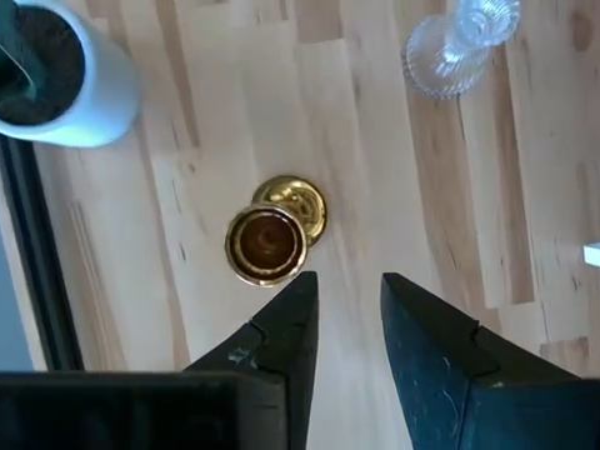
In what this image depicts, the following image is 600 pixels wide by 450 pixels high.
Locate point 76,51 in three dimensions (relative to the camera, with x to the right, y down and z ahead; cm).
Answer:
(-14.7, -11.4, 27.2)

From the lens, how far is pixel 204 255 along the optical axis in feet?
1.161

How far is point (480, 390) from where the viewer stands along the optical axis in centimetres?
5.4

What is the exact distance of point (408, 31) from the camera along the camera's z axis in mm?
334

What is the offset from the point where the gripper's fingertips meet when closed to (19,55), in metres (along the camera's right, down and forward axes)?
(-0.169, -0.114, 0.119)

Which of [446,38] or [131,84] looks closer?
[446,38]

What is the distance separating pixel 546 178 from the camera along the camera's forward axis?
0.340 meters

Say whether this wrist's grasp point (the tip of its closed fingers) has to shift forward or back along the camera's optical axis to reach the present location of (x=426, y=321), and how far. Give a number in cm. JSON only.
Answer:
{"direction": "back", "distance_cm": 3.4}

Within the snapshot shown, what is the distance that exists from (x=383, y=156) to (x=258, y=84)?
121mm

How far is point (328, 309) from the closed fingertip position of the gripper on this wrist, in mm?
252

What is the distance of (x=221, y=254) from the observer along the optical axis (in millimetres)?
353

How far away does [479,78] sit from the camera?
0.332m

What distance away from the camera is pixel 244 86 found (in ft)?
1.120

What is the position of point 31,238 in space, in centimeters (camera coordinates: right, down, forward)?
(-22.1, 1.1, 34.0)

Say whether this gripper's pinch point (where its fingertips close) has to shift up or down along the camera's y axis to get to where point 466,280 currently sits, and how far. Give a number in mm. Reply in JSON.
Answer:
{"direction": "down", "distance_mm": 29}

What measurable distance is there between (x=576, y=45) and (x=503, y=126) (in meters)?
0.091

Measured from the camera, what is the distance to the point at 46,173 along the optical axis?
1.151 feet

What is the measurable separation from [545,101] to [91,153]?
38.8cm

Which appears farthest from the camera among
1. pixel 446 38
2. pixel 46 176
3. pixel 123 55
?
pixel 46 176

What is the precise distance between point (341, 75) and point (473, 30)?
11.6 centimetres

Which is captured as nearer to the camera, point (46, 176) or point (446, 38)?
point (446, 38)

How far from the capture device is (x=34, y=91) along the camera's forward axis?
0.858ft

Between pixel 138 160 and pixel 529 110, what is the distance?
1.101 feet

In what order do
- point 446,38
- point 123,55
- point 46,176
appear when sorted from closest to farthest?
point 446,38, point 123,55, point 46,176

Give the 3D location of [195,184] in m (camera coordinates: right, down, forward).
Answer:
(-0.089, -0.034, 0.349)

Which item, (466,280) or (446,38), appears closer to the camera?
(446,38)

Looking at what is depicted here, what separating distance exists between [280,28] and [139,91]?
129mm
